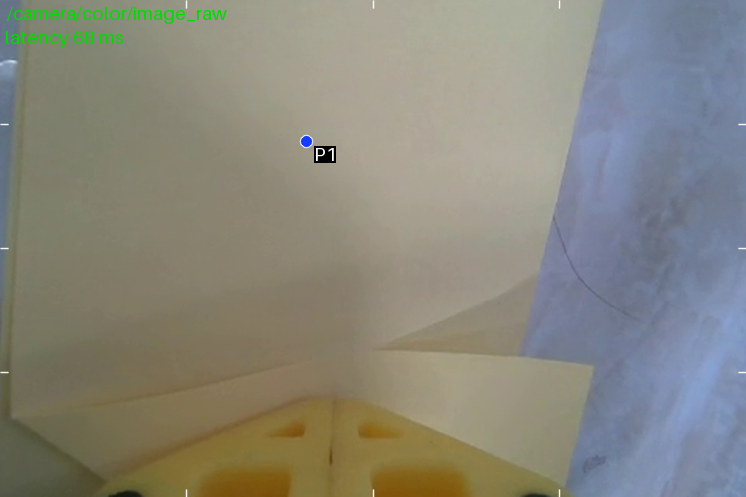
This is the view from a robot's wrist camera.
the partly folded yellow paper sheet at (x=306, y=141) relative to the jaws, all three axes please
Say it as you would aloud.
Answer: Left zero centimetres, then up five centimetres, then forward zero centimetres.
